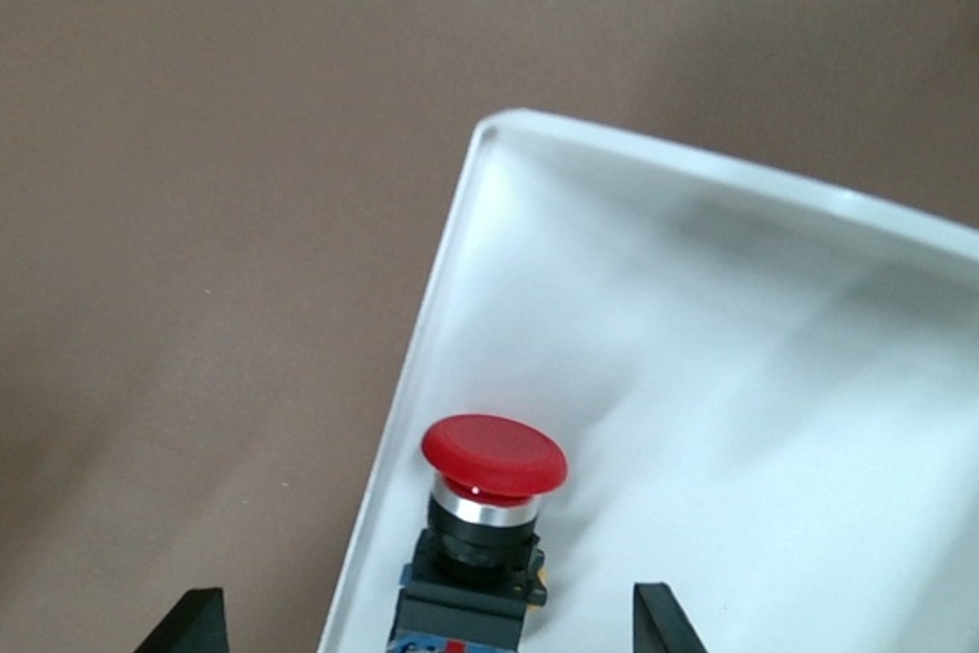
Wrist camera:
The fingertips would draw level with the red cap located at (496, 460) after a forward move of 0.017 m.
In the end effector frame, the vertical misalignment between the approach axis and the red cap located at (496, 460) is 0.029 m up.
Taken left-right from the claw, the red cap located at (496, 460) is located 0.017 m to the right.
